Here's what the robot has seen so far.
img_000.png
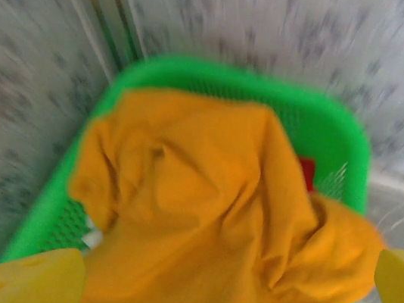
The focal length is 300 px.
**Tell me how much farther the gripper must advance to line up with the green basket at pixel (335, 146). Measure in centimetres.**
21.1

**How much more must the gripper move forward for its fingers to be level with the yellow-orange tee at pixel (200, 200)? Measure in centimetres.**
12.0

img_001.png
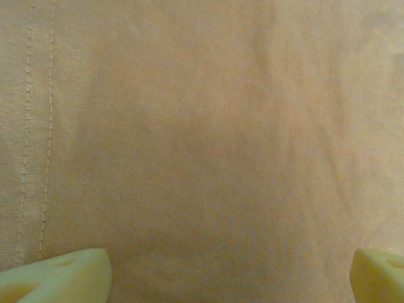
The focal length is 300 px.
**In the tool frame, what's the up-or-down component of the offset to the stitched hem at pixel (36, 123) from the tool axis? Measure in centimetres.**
3.9 up

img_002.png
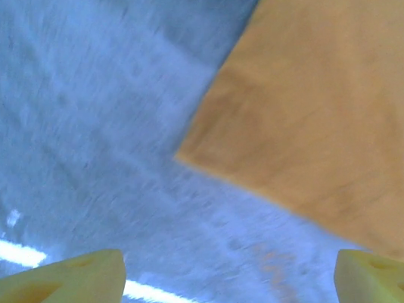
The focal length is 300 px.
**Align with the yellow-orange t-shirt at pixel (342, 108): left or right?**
right

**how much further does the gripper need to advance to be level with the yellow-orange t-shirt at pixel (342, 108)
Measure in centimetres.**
9.2

